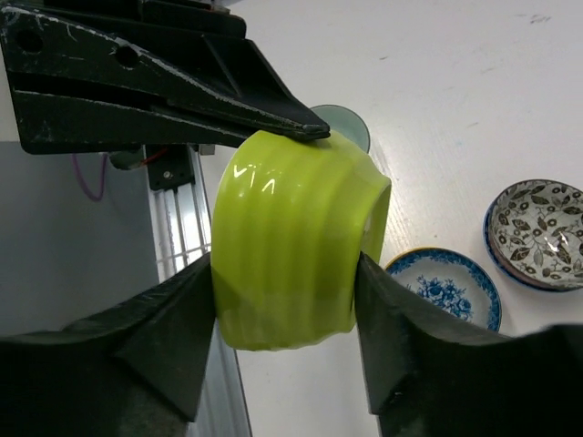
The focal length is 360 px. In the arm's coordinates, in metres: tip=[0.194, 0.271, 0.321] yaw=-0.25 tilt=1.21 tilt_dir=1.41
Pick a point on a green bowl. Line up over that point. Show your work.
Green bowl: at (291, 209)
Going straight down, the gripper lands at: (285, 261)
Gap right in the picture ≈ 0.011 m
Gap up in the picture ≈ 0.010 m
Picture right, in the arm's axes = (cos(yaw), sin(yaw)) = (cos(-0.25), sin(-0.25)) = (0.969, -0.247)
Picture up, in the arm's axes = (-sin(yaw), cos(yaw)) = (0.247, 0.969)
Move = gap right × picture right + gap up × picture up = 0.011 × (0.969, -0.247) + 0.010 × (0.247, 0.969) = (0.013, 0.007) m
Goal = tip + move = (0.194, 0.271) + (0.013, 0.007) = (0.207, 0.278) m
Distance to move = √(0.013² + 0.007²) = 0.015 m
Lined up already (within 0.02 m)? 0.015 < 0.02, so yes
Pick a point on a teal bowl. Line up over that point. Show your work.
Teal bowl: at (351, 123)
Going straight down, the gripper lands at: (285, 261)
Gap right in the picture ≈ 0.015 m
Gap up in the picture ≈ 0.228 m
Picture right, in the arm's axes = (cos(yaw), sin(yaw)) = (cos(-0.25), sin(-0.25)) = (0.969, -0.247)
Picture up, in the arm's axes = (-sin(yaw), cos(yaw)) = (0.247, 0.969)
Move = gap right × picture right + gap up × picture up = 0.015 × (0.969, -0.247) + 0.228 × (0.247, 0.969) = (0.071, 0.217) m
Goal = tip + move = (0.194, 0.271) + (0.071, 0.217) = (0.265, 0.488) m
Distance to move = √(0.071² + 0.217²) = 0.228 m
Lined up already (within 0.02 m)? 0.228 ≥ 0.02, so no
